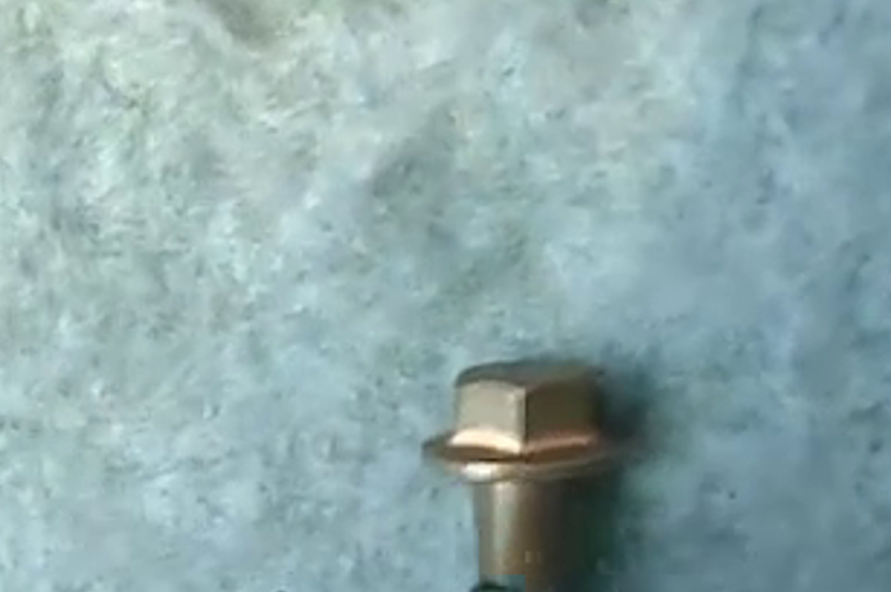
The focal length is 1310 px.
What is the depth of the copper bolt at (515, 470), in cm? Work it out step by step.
Physical size ~ 2.3 cm
Edges: (479, 569), (556, 363)
Apparent size = sqrt((556 - 479)**2 + (569 - 363)**2) = 220 px
Depth = focal length * physical size / apparent size = 1310 * 2.3 / 220 = 13.7 cm
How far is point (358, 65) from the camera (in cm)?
14.1
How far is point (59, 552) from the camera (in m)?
0.16
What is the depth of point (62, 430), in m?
0.16
